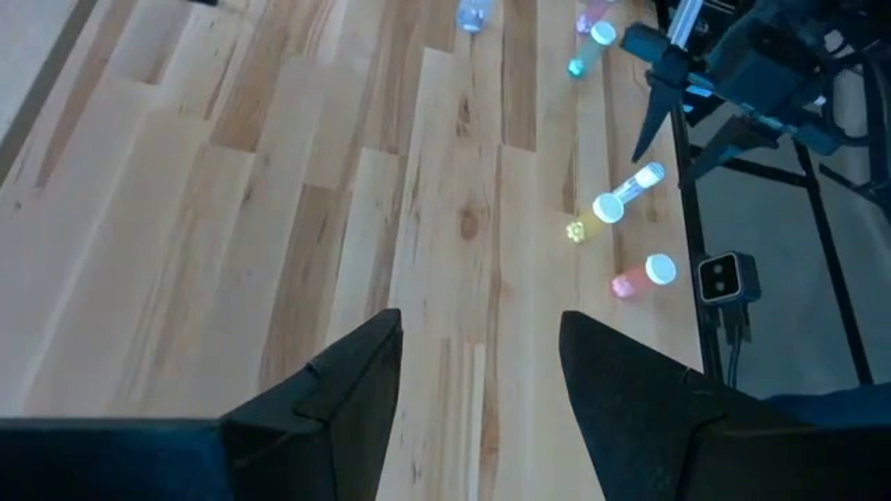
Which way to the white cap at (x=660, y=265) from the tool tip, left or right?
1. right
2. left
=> 1.
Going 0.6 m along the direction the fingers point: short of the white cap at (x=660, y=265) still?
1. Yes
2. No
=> 2.
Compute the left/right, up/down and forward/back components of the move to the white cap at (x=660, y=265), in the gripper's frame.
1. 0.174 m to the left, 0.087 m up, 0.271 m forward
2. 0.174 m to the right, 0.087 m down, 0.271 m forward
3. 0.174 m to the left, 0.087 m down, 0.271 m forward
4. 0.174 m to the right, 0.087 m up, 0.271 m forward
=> 2.
